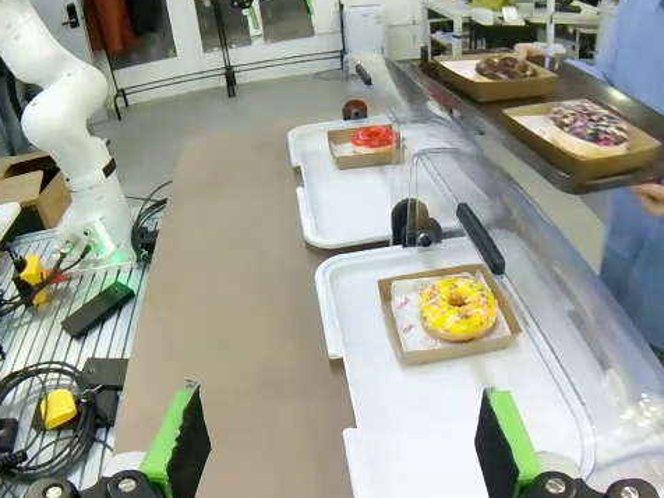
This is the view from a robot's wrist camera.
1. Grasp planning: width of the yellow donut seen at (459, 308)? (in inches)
3.6in
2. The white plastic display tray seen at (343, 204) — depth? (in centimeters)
83.8cm
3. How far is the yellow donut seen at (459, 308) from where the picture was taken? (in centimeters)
57.5cm
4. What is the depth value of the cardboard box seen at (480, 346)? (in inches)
21.6in
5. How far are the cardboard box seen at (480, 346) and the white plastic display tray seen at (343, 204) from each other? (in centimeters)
37.5cm
